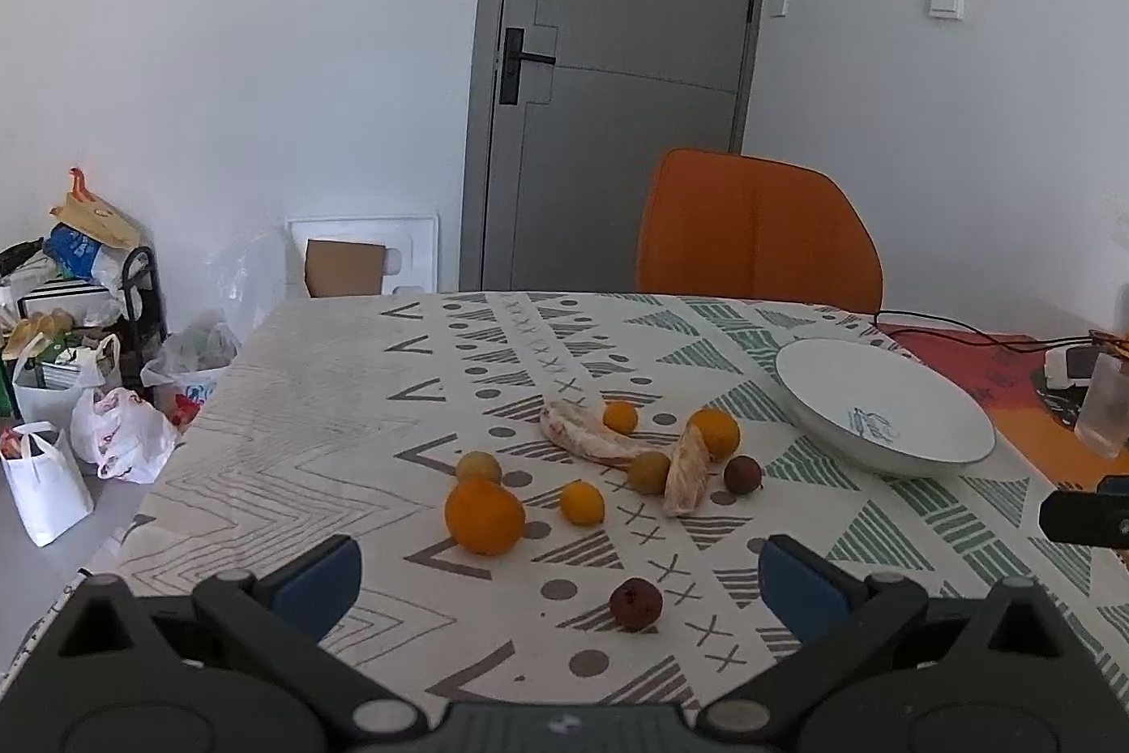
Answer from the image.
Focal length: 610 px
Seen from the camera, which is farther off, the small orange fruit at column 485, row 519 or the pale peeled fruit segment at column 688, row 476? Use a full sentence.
Between the pale peeled fruit segment at column 688, row 476 and the small orange fruit at column 485, row 519, the one that lies farther from the camera is the pale peeled fruit segment.
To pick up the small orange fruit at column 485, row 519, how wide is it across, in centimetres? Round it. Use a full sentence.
Edge to edge, the small orange fruit at column 485, row 519 spans 4 centimetres.
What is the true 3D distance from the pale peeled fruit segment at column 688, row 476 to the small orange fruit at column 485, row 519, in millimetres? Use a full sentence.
The vector from the pale peeled fruit segment at column 688, row 476 to the small orange fruit at column 485, row 519 has a length of 125 millimetres.
